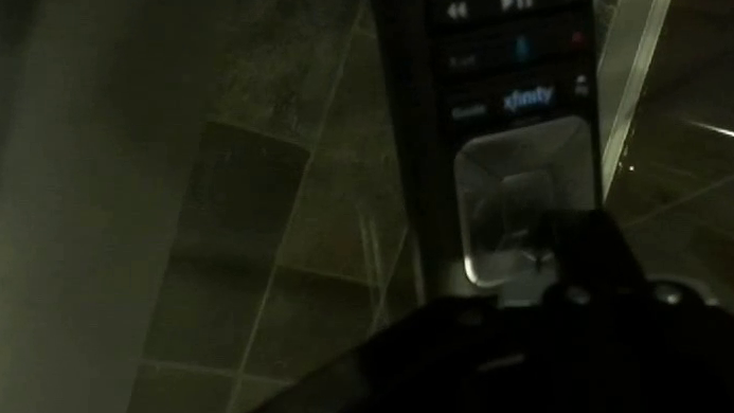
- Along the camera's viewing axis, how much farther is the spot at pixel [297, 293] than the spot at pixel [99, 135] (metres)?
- 0.837 meters
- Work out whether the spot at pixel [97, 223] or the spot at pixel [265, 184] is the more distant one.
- the spot at pixel [265, 184]
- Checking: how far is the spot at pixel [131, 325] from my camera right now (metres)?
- 0.183 meters
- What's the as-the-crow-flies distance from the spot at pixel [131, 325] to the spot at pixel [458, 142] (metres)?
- 0.086 meters
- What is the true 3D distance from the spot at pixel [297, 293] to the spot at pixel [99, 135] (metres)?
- 0.847 meters
